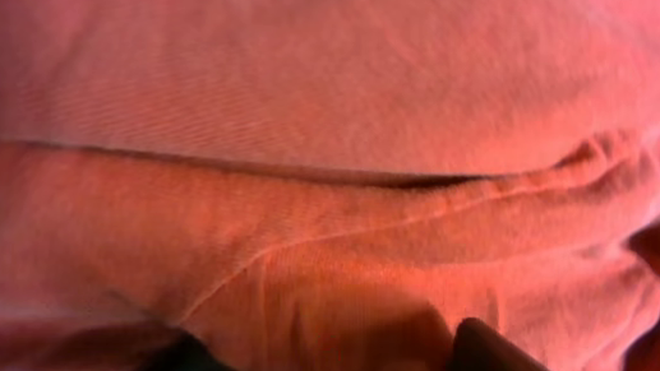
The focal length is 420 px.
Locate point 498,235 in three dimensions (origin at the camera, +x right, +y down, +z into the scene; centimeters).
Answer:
(4.0, 1.2, 9.6)

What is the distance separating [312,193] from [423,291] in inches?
1.48

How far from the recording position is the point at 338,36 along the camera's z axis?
0.07 metres

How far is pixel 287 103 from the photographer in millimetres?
71

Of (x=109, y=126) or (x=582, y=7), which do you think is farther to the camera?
(x=582, y=7)

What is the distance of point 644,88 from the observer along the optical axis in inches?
3.89

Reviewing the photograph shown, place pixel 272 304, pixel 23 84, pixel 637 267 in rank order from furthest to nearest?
pixel 637 267 → pixel 272 304 → pixel 23 84

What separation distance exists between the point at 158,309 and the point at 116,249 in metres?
0.01

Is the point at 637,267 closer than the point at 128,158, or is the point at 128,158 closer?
the point at 128,158

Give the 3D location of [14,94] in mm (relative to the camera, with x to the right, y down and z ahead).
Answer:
(-46, -13, 61)

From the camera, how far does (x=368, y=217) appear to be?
0.275 feet

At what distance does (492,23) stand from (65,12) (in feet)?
0.24

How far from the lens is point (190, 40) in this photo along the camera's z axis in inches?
2.62

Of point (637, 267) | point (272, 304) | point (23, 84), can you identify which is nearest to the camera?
point (23, 84)

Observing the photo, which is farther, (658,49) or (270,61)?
(658,49)

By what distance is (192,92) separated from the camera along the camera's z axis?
0.07m

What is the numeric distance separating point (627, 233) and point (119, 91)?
139 mm

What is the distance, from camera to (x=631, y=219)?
0.381 feet

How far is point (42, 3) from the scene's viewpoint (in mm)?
61

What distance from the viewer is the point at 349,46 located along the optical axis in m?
0.07

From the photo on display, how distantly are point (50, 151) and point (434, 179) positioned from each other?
0.07 meters

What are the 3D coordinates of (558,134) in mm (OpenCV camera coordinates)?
(52, -12, 92)
